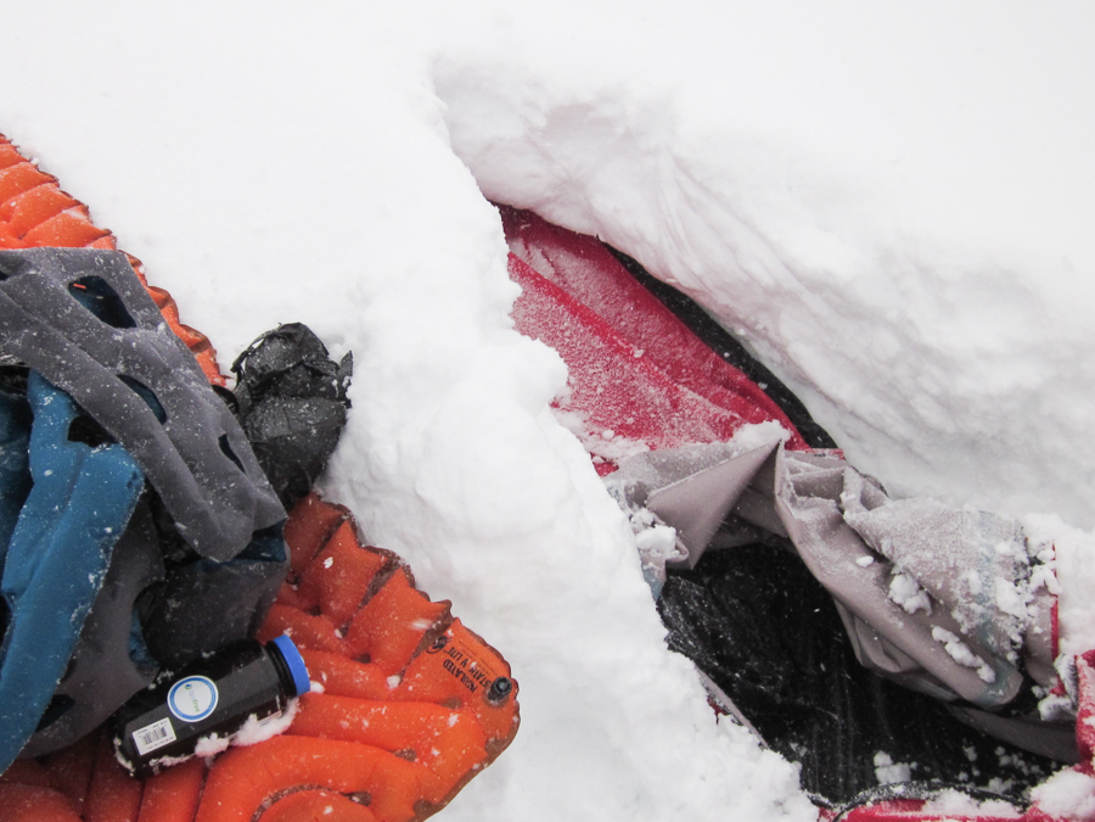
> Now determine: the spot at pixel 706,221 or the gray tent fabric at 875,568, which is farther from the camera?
the spot at pixel 706,221
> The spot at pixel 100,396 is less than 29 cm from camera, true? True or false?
false
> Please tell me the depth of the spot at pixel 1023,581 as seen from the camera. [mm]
approximately 887 mm
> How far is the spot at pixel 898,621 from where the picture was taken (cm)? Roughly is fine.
approximately 94 cm
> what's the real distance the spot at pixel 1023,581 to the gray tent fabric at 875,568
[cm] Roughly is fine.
approximately 15 cm
